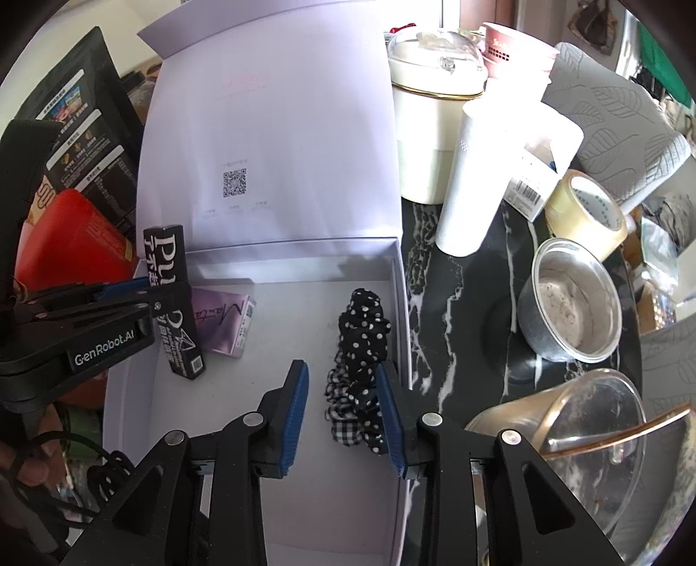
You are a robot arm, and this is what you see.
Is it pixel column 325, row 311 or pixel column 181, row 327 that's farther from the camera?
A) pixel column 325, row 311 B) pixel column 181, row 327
A
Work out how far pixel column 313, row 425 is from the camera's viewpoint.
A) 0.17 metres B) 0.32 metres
A
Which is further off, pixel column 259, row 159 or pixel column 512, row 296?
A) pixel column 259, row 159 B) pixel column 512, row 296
B
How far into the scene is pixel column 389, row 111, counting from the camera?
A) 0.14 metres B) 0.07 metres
A
